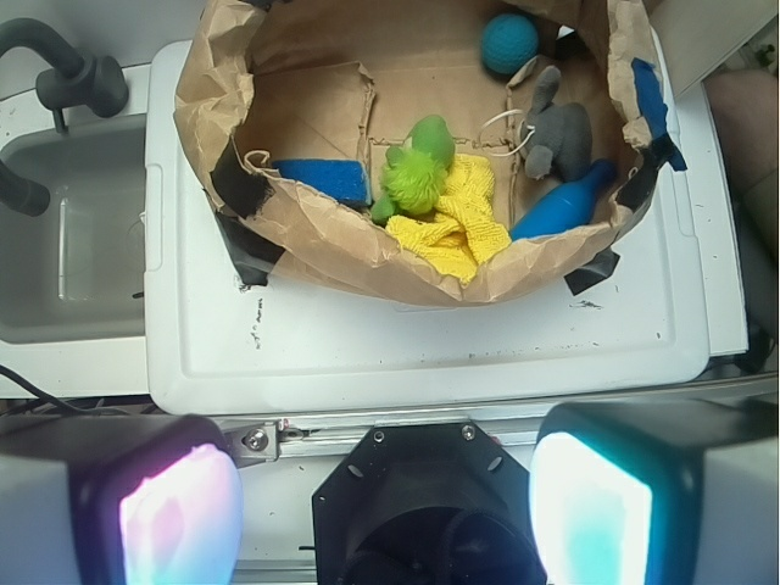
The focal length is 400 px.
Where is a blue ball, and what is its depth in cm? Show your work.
Location: (510, 45)
Opposite edges: (480, 45), (539, 45)
Span in pixels = 539 - 480 = 59 px
Physical span ≈ 4.0 cm
Depth = focal length × physical span / span in pixels = 400 × 4.0 / 59 = 27.1 cm
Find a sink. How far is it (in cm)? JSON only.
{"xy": [66, 239], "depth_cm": 38.3}
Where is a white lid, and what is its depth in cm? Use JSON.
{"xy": [425, 349], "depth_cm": 28.7}
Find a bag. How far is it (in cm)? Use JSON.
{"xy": [317, 239], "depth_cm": 17.3}
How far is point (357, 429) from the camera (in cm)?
28.6
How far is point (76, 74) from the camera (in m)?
0.285
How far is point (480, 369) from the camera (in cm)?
28.4
